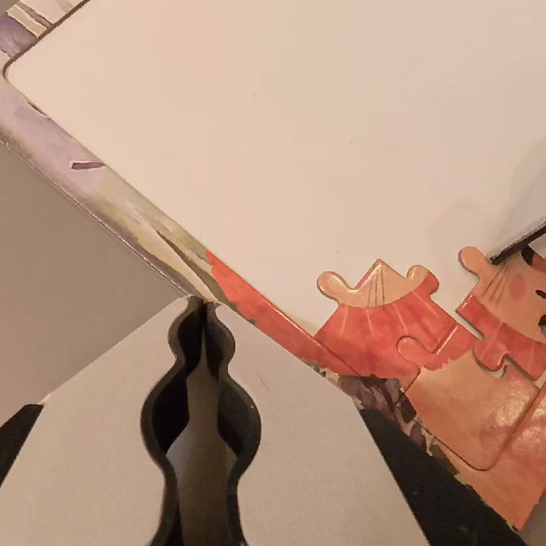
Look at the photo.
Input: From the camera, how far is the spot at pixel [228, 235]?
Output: 16.8 centimetres
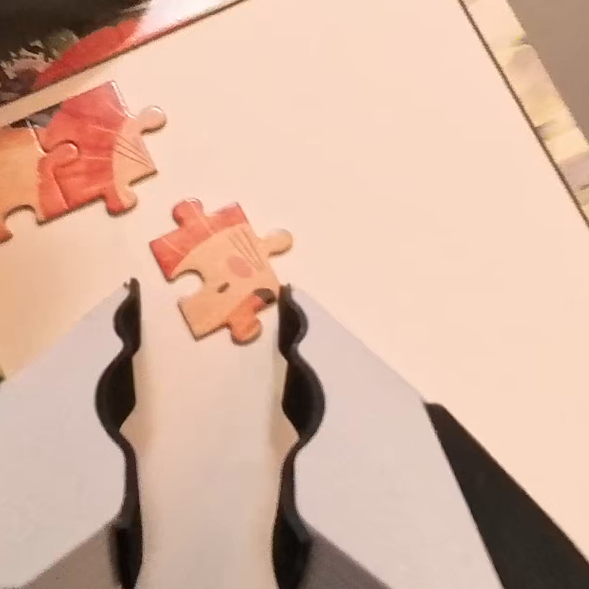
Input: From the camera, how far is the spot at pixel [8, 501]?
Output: 6.6 centimetres
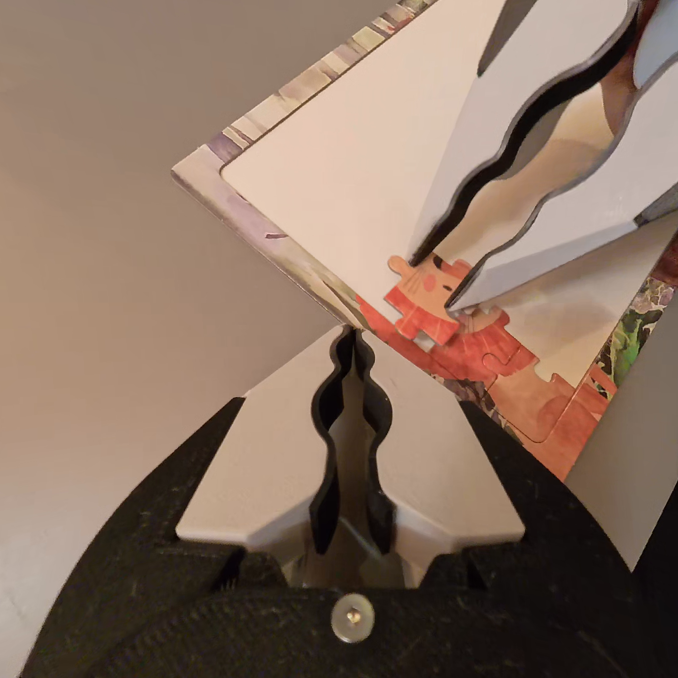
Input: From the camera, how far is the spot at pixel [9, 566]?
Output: 12.1 centimetres
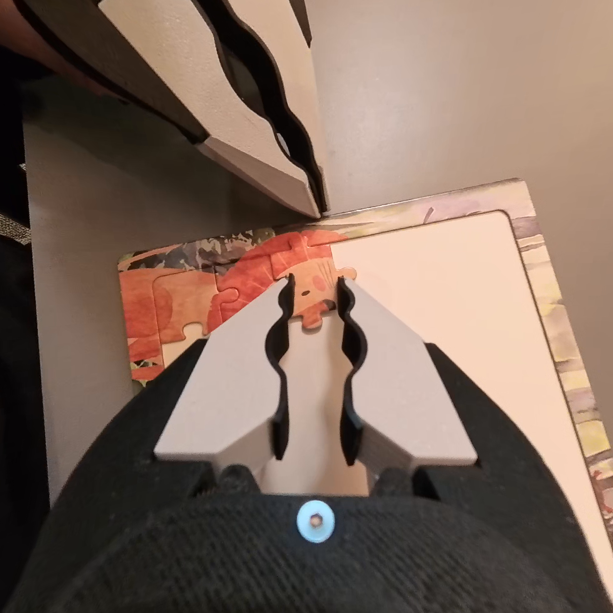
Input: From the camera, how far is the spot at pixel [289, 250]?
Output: 16.3 centimetres
